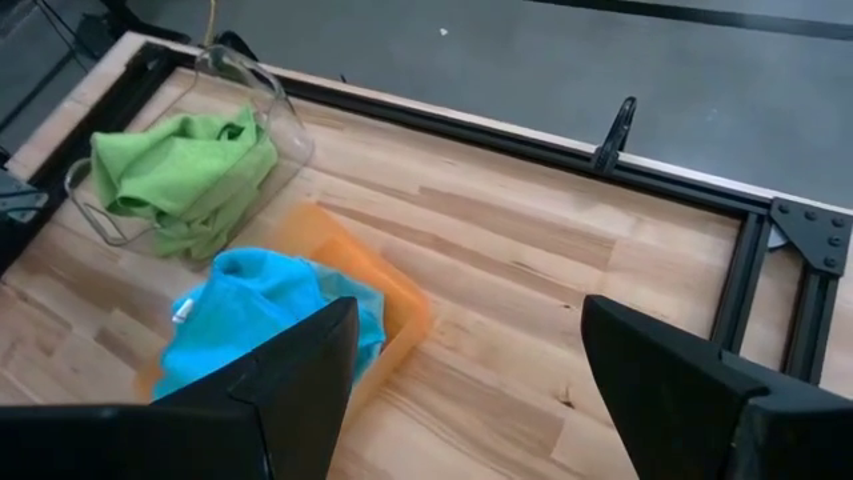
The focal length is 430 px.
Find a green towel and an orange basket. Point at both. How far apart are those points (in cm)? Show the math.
Green towel: pixel (179, 174), depth ≈ 46.0 cm
Orange basket: pixel (309, 235), depth ≈ 52.3 cm
Difference in the image plane ≈ 13.9 cm
Depth difference = 52.3 − 46.0 = 6.3 cm
Distance = √(difference in the image plane² + depth difference²) = √(13.9² + 6.3²) = 15.3 cm
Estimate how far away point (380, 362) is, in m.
0.41
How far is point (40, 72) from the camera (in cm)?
245.5
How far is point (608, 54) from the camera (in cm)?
164.7
